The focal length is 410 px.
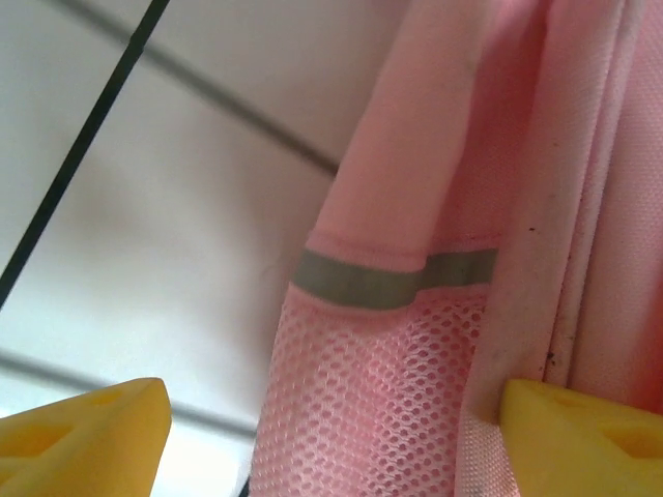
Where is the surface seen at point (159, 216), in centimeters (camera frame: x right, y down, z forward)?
(-5.3, -1.1, 12.7)

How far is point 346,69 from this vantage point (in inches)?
5.60

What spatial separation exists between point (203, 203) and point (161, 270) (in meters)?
0.03

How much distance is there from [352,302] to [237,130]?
0.07 m

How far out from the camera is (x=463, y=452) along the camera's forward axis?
9.3 cm

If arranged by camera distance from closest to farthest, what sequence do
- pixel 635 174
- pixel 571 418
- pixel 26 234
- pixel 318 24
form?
pixel 571 418 → pixel 635 174 → pixel 26 234 → pixel 318 24

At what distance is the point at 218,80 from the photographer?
12.8 cm

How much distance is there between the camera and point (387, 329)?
0.10 meters

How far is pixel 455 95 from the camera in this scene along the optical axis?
0.314ft

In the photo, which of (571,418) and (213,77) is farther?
(213,77)

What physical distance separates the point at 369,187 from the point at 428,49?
0.116 ft

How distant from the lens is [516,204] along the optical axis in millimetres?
96

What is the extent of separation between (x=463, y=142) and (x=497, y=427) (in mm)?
69

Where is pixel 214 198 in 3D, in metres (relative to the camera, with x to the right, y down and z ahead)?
(-0.037, -0.017, 0.133)

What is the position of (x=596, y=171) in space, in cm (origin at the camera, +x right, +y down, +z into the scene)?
(6.0, -1.8, 9.2)

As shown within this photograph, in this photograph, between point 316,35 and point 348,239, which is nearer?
point 348,239

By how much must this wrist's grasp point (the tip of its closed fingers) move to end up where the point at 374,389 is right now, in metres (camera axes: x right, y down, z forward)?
(0.009, -0.001, 0.004)

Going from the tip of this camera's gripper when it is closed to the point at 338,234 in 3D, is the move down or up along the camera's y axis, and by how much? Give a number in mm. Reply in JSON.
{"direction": "up", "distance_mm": 38}

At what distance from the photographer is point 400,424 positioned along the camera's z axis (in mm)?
101

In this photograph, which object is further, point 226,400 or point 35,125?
point 226,400

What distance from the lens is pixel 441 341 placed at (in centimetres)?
10.2

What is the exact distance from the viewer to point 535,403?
0.264ft

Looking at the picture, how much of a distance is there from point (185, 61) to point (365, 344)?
9.9 cm

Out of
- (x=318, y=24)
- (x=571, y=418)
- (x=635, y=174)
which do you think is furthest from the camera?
(x=318, y=24)

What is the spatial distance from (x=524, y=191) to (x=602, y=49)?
0.03 m

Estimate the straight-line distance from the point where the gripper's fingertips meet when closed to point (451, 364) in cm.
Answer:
3.0

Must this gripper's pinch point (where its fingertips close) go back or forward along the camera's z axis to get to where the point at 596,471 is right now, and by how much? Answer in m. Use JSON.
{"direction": "back", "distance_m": 0.031}
